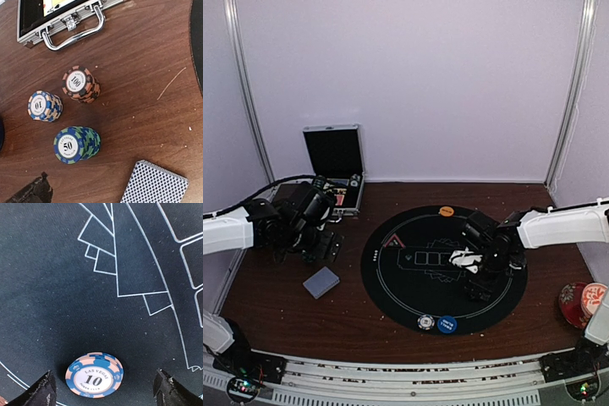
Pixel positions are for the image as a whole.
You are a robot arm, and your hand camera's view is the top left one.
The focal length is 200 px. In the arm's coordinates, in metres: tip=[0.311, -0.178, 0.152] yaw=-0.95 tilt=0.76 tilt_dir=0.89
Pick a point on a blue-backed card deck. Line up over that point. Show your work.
Blue-backed card deck: pixel (151, 194)
Where the gripper would land: (157, 169)
Error right in the picture ≈ -0.006 m
Error up in the picture ≈ -0.031 m
Picture right, in the arm's axes = (cos(yaw), sin(yaw)) = (cos(-0.95), sin(-0.95)) = (0.582, -0.813)
Picture up, in the arm's axes = (-sin(yaw), cos(yaw)) = (0.813, 0.582)
Move = error right * picture right + error up * picture up = -0.006 * (0.582, -0.813) + (-0.031) * (0.813, 0.582) = (-0.029, -0.013) m
Goal = tip + move = (0.311, -0.178) + (-0.029, -0.013) = (0.282, -0.191) m
Length of the move = sqrt((-0.029)^2 + (-0.013)^2) = 0.032 m
Lined up to begin with (within 0.02 m)? 0.032 >= 0.02, so no
